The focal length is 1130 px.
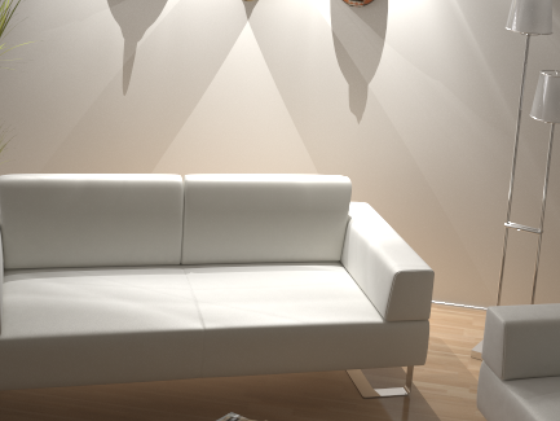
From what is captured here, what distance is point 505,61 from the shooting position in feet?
17.6

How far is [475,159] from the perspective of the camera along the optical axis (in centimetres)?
552

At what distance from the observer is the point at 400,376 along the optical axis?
4.96 metres

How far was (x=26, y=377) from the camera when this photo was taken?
13.9ft

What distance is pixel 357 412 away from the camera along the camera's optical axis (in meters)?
4.64

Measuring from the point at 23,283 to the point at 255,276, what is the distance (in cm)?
89

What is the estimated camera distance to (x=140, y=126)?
229 inches

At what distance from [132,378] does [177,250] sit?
2.28ft

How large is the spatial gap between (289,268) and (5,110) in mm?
1899

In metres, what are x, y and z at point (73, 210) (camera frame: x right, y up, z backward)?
(-0.82, 0.01, -4.76)

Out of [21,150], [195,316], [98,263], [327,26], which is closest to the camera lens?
[195,316]

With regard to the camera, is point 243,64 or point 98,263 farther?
point 243,64

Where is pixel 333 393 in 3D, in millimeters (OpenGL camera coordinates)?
(222, -715, -4782)

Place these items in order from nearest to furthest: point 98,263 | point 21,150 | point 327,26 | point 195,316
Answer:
point 195,316
point 98,263
point 327,26
point 21,150

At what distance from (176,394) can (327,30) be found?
1.84 metres

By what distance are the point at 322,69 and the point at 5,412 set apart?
210cm

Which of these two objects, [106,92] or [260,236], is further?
[106,92]

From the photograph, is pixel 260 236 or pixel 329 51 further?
pixel 329 51

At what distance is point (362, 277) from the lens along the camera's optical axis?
477 cm

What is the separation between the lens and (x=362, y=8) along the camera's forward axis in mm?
5421

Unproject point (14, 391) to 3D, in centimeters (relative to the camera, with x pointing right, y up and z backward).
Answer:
(-98, -66, -466)

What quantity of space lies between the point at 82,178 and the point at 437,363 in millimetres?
1714

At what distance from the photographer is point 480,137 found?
5.48 metres
